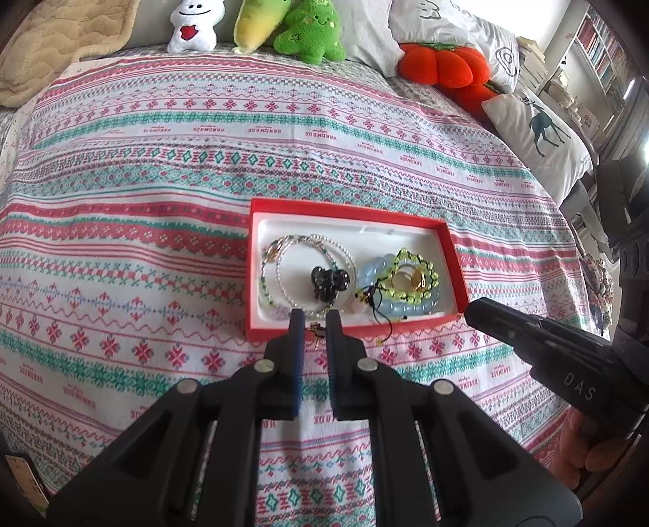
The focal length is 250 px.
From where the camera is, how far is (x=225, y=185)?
0.224m

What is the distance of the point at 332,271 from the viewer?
6.47 inches

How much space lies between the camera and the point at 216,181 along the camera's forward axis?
21.9cm

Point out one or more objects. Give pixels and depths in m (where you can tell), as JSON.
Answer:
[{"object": "yellow-green bead bracelet", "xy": [422, 267]}, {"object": "red jewelry box", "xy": [256, 257], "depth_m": 0.165}, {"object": "small gold-coloured trinket", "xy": [315, 333]}, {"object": "patterned bedspread", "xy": [121, 243], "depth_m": 0.162}]

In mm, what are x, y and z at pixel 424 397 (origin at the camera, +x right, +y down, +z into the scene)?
(36, 46, 65)

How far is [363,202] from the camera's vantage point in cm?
25.5

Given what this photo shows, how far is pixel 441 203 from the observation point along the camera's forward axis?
315 mm

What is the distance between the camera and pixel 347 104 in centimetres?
32.5

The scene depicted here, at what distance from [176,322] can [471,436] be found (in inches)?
7.14

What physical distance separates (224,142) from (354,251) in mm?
181

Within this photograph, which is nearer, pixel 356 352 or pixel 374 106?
pixel 356 352

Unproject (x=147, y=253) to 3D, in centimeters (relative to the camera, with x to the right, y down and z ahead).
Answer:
(-13.5, -0.2, 17.1)

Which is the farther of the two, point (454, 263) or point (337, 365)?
point (454, 263)

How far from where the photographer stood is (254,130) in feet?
0.899

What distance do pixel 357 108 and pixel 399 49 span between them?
0.474 metres

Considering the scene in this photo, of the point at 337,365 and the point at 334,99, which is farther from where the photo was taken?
the point at 334,99

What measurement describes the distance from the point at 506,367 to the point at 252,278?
31.5 centimetres

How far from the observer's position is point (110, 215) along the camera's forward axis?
173mm
